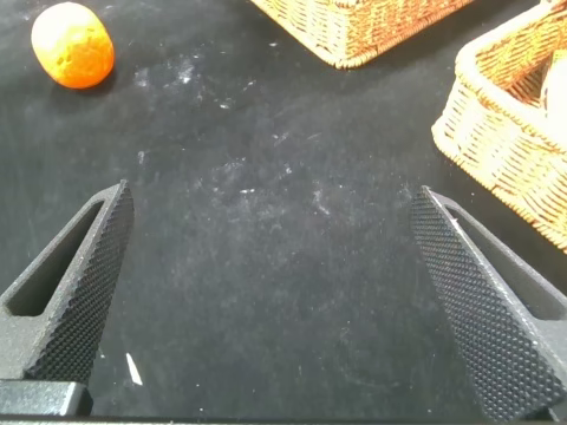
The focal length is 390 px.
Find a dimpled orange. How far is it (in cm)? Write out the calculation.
Pixel: (71, 40)
Edges: (43, 65), (103, 25)
Size in pixels = √((103 - 43)² + (65 - 25)²) = 72 px
Physical size ≈ 6.9 cm
Distance = focal length × physical size / size in pixels = 390 × 6.9 / 72 = 37.4 cm
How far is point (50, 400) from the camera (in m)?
0.066
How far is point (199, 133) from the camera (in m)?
0.339
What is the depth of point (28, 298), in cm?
8.8
